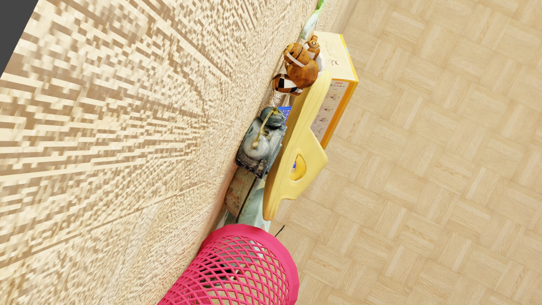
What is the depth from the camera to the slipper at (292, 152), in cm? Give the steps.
Opposite edges: (324, 70), (272, 219)
Physical size across the line of sight: about 26.1 cm
Size in pixels = sqrt((324 - 272)^2 + (219 - 70)^2) = 158 px
Focal length: about 390 px
Depth = focal length * physical size / size in pixels = 390 * 26.1 / 158 = 64.4 cm
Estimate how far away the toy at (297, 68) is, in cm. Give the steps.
Opposite edges: (314, 35), (290, 94)
Physical size across the line of sight: about 9.5 cm
Size in pixels = sqrt((314 - 290)^2 + (94 - 35)^2) = 64 px
Depth = focal length * physical size / size in pixels = 390 * 9.5 / 64 = 57.9 cm
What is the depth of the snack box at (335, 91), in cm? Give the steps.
Opposite edges: (327, 32), (324, 149)
Physical size across the line of sight: about 23.8 cm
Size in pixels = sqrt((327 - 324)^2 + (149 - 32)^2) = 117 px
Depth = focal length * physical size / size in pixels = 390 * 23.8 / 117 = 79.3 cm
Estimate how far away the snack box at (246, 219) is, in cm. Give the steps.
Opposite edges: (260, 187), (260, 257)
Physical size across the line of sight: about 13.6 cm
Size in pixels = 257 - 187 = 70 px
Depth = focal length * physical size / size in pixels = 390 * 13.6 / 70 = 75.8 cm
